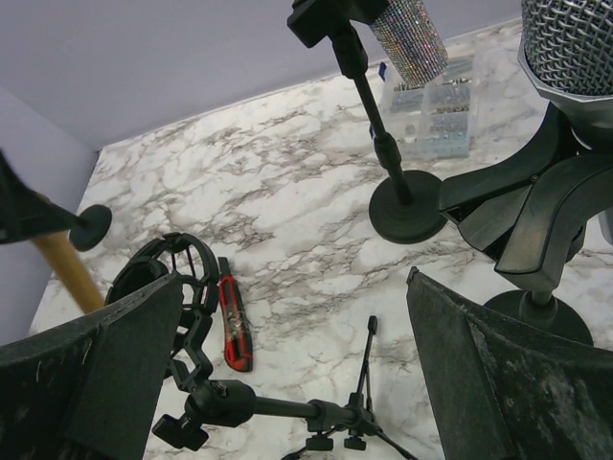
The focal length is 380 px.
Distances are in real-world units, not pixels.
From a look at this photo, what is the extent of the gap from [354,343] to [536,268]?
0.360 m

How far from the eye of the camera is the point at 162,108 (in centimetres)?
84.0

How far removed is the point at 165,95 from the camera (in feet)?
2.630

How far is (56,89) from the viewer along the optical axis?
806 mm

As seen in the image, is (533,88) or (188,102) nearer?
(533,88)

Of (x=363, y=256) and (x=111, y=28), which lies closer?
(x=363, y=256)

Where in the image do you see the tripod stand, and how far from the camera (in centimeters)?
(268, 409), 22.8 centimeters

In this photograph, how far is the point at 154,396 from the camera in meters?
0.122

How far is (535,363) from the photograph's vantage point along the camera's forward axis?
0.066 meters

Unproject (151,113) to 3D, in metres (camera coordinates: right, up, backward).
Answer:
(-0.360, 0.271, -0.854)

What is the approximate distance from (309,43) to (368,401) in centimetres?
37.0

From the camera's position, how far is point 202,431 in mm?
187

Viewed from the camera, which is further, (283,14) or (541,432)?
(283,14)

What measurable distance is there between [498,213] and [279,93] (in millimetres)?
679

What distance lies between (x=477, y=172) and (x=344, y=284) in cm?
36.8

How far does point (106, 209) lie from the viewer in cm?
80.5

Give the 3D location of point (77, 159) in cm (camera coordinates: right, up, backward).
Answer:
(-58.5, 18.3, -93.9)

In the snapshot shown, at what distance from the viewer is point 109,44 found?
69.8 cm
